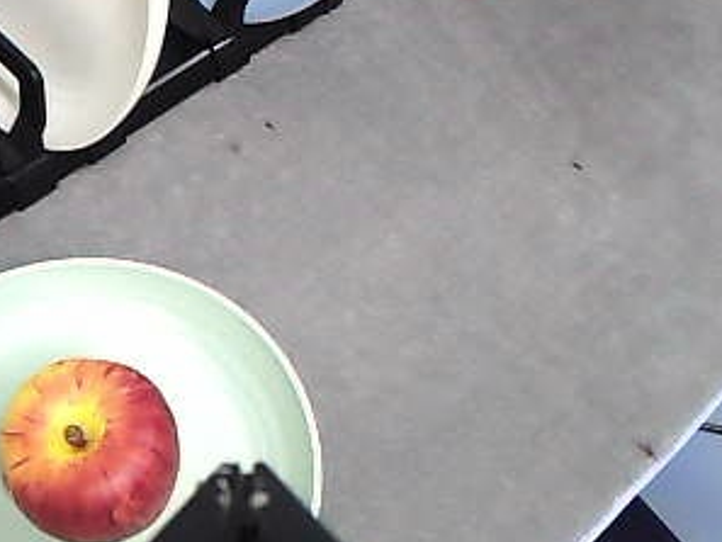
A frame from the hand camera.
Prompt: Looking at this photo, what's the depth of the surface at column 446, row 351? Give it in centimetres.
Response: 53.3 cm

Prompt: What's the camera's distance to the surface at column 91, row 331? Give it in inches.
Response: 19.6 in

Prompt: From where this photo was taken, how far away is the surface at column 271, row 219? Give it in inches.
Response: 21.9 in

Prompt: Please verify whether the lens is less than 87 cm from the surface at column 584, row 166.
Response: Yes

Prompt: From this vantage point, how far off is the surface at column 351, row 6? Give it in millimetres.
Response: 646 mm

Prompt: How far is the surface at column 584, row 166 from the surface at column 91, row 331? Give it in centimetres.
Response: 27.8 cm

